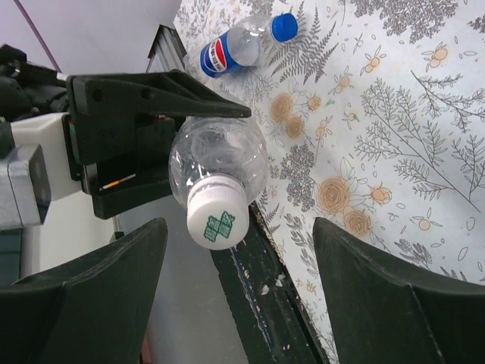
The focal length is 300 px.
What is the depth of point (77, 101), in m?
0.190
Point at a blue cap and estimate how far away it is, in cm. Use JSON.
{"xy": [285, 24], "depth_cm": 35.3}
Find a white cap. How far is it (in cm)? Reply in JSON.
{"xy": [217, 214], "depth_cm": 13.8}
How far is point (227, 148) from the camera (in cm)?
18.2
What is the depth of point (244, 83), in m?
0.474
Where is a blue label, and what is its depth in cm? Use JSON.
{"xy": [217, 64], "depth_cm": 44.4}
